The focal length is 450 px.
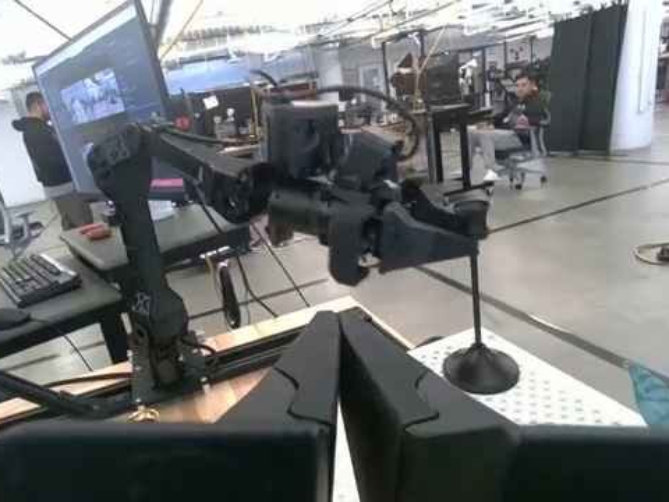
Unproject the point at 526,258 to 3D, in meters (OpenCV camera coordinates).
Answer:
(1.352, 0.055, 3.355)

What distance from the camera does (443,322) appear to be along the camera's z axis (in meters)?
2.656

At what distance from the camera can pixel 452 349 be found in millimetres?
493

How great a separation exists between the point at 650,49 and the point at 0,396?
6.549m

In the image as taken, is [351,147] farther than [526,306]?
No

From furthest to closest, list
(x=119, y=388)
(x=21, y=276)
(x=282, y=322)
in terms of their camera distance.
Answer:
(x=21, y=276) > (x=282, y=322) > (x=119, y=388)

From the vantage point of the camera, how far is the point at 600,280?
288.9cm

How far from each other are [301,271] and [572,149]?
4.112 meters

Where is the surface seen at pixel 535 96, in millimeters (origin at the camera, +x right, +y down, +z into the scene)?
(2239, -1724, 5293)

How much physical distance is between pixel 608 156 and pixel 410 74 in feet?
8.764

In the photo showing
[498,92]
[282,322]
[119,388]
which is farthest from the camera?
[498,92]

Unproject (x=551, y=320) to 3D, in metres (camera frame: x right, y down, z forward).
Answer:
(1.154, 0.371, 2.535)

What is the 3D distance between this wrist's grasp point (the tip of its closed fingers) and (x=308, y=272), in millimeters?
3534

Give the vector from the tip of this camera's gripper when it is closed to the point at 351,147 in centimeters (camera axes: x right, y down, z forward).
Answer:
(1.4, -11.3, 30.4)

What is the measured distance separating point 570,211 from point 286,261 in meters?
2.541

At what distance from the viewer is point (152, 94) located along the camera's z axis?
0.967 meters

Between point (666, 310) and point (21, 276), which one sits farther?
point (666, 310)

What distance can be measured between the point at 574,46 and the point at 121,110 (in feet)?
19.362

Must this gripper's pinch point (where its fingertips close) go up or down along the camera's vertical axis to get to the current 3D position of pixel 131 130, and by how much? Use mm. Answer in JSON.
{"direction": "up", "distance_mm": 181}

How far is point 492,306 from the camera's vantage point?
2.768 meters

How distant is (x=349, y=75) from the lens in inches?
219.14

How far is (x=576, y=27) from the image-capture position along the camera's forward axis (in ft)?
17.955

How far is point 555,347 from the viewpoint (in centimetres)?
227.7

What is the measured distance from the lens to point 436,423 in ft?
0.192

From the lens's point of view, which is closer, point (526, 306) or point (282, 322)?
point (282, 322)

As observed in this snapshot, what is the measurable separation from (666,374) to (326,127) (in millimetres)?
2204

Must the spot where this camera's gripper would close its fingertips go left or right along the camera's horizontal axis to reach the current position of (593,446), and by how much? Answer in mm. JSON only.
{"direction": "right", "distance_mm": 19}
